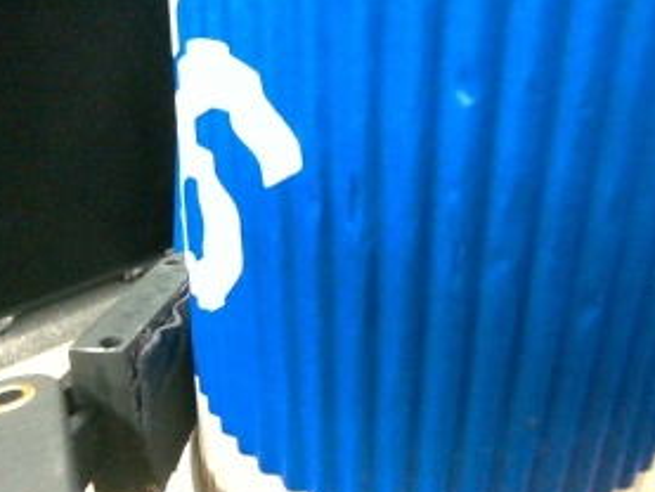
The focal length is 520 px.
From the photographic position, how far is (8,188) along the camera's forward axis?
1.282 meters

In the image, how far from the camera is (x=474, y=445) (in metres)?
0.055

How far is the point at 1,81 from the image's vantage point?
1.178 meters

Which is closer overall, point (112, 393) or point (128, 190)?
point (112, 393)

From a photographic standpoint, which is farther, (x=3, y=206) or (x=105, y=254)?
(x=105, y=254)

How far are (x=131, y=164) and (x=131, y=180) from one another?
48 mm

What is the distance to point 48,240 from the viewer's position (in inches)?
54.96

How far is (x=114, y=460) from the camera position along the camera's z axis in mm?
71

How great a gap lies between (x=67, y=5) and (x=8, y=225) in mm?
542

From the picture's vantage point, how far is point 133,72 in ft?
4.455

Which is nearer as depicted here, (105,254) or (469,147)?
(469,147)

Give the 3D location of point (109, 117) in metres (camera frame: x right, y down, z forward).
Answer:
(-0.556, -0.332, 1.367)

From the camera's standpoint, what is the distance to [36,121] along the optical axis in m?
1.260

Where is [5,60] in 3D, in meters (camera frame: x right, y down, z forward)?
(-0.692, -0.403, 1.164)

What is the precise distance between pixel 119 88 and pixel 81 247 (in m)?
0.443

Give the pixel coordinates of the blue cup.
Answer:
(462, 230)

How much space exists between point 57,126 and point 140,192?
0.287 metres

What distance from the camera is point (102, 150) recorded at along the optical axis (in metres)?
1.391
